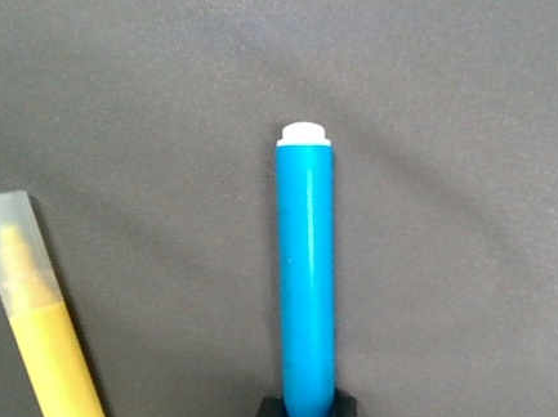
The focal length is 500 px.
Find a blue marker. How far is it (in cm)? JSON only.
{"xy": [303, 152], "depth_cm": 13.3}
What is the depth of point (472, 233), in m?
0.151
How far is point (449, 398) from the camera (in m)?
0.158
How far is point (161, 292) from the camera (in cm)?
15.3
